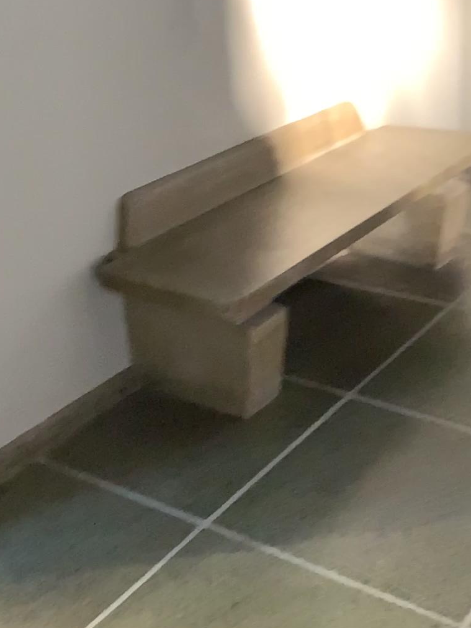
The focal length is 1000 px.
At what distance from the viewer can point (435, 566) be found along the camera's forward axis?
2.25 m

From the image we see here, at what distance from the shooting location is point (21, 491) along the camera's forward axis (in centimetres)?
268

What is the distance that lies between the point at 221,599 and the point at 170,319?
87 cm

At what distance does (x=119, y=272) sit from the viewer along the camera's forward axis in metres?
2.81

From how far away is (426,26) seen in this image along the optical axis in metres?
4.27

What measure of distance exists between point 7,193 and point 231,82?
39.1 inches

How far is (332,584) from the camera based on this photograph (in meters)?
2.23

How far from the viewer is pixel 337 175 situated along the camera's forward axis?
3.41 metres

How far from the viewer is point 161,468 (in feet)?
8.87

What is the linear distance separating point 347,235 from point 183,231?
0.50 metres

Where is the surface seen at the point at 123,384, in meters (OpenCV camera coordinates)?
(-0.34, 0.21, 3.06)

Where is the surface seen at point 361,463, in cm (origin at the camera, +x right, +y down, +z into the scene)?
(33, 40, 265)

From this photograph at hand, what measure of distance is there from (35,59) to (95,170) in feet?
1.28

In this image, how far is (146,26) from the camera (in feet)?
9.48

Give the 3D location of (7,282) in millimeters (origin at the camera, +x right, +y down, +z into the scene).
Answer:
(-601, -85, 2661)

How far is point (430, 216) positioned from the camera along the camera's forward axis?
12.2ft
